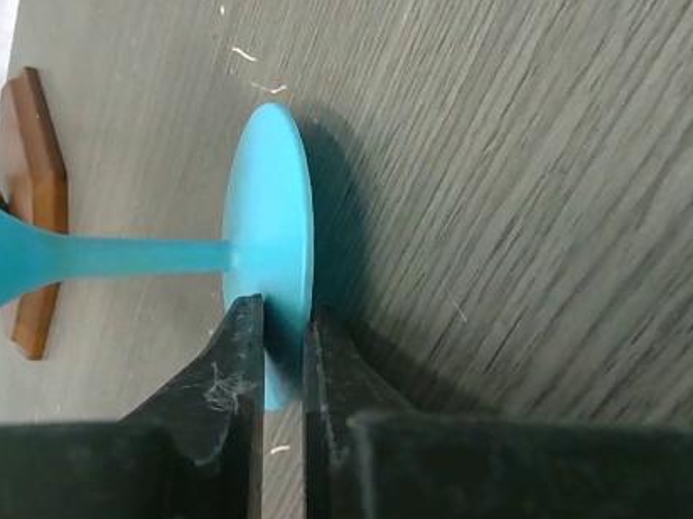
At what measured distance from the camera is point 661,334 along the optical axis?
0.088 m

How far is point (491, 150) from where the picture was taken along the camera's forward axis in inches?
4.40

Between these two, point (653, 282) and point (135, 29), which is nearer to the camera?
point (653, 282)

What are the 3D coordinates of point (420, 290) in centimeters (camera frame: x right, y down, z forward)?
(1.3, 0.6, 12.4)

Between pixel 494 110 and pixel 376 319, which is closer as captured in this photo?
pixel 494 110

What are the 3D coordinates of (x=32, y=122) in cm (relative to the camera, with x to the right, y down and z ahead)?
(-18.8, -8.3, 38.0)

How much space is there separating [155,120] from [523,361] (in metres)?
0.177

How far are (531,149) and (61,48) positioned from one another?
341mm

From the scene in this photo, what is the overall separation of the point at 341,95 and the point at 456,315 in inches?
2.27

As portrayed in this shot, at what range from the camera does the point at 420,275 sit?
0.124 m

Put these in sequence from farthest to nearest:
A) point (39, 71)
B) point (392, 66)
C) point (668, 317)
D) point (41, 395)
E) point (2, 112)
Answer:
point (2, 112)
point (39, 71)
point (41, 395)
point (392, 66)
point (668, 317)

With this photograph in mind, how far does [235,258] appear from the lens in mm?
169

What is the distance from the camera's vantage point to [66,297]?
1.094 feet

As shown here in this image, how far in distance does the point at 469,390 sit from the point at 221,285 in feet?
0.314

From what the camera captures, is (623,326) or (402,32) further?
(402,32)

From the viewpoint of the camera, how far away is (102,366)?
0.279 metres

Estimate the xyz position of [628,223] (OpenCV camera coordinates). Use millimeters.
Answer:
(38, -5, 92)

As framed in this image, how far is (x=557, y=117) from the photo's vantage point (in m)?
0.101

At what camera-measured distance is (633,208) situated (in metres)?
0.092

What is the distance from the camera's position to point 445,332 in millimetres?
119

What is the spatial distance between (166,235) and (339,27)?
109mm

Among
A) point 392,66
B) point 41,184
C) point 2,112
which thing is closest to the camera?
point 392,66

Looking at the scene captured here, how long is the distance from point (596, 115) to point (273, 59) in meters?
0.097
